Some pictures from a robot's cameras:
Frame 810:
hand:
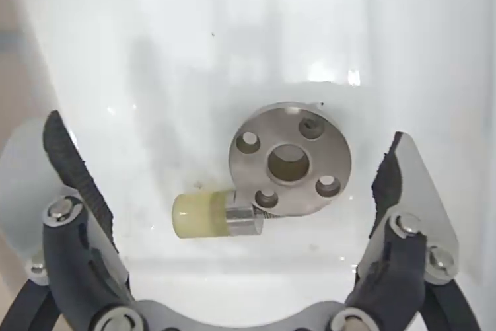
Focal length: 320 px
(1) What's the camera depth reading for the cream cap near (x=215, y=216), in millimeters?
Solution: 170
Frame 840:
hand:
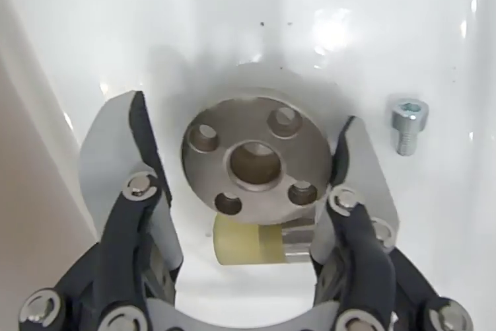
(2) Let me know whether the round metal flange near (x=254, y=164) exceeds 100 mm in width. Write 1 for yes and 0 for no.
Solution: 0
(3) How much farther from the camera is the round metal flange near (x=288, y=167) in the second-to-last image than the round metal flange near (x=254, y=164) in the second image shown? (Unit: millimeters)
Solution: 25
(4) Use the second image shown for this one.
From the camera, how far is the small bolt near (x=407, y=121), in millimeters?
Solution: 114
